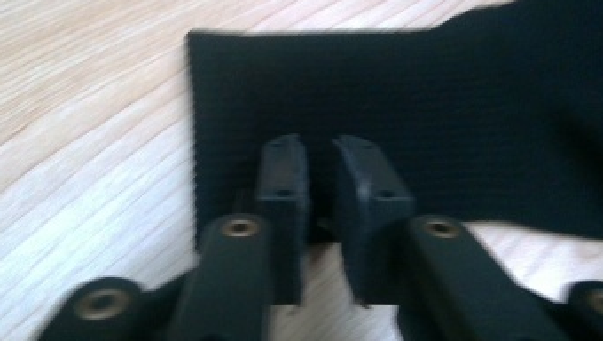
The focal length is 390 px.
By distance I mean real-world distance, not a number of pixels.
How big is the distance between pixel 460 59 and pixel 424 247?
100 mm

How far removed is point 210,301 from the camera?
0.053 meters

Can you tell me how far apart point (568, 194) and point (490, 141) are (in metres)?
0.028

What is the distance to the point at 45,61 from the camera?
12.6cm

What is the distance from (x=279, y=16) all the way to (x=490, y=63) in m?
0.080

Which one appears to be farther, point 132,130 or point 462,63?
point 462,63

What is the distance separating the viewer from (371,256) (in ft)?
0.253

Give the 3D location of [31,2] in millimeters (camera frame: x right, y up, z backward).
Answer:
(-100, 62, -135)

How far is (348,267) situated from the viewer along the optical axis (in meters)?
0.085

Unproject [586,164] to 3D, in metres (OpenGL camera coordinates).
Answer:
(0.092, 0.002, -0.128)

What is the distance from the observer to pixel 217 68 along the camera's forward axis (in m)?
0.121

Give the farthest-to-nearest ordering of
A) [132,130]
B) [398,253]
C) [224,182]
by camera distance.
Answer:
[132,130] → [224,182] → [398,253]

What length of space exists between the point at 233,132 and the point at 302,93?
26 mm

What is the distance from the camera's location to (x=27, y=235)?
0.344 feet

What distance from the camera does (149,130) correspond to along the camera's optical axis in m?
0.121

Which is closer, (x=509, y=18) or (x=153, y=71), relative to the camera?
(x=153, y=71)

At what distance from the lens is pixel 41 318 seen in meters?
0.098

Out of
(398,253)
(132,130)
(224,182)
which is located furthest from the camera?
(132,130)

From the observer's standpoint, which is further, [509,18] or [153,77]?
[509,18]

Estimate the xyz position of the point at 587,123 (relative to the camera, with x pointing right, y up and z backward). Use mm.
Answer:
(95, 16, -132)

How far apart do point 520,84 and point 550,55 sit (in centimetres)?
2.1

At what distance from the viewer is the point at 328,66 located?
13.3cm

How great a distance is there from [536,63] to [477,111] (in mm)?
35
